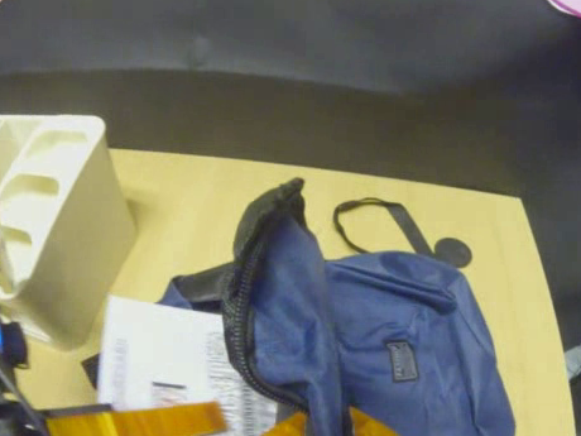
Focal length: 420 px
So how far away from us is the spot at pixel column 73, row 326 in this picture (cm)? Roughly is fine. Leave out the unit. 41
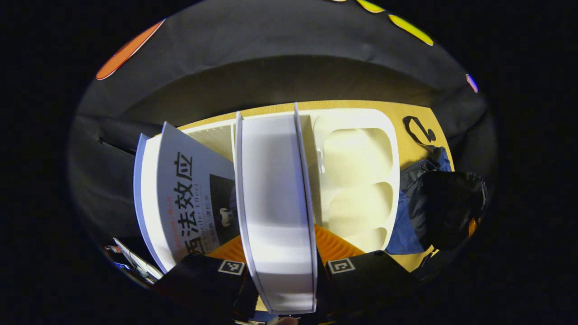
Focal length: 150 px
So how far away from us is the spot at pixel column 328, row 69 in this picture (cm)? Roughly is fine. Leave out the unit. 21
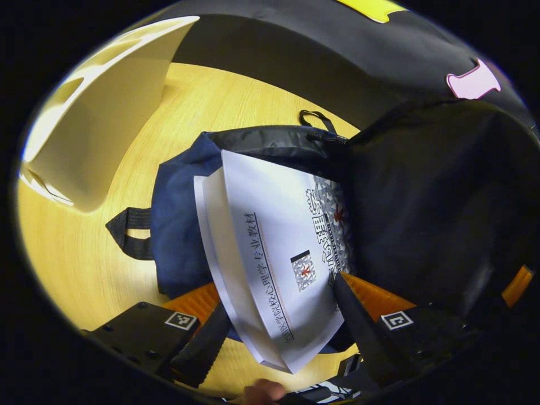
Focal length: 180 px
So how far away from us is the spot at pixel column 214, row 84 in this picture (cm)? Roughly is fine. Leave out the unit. 27
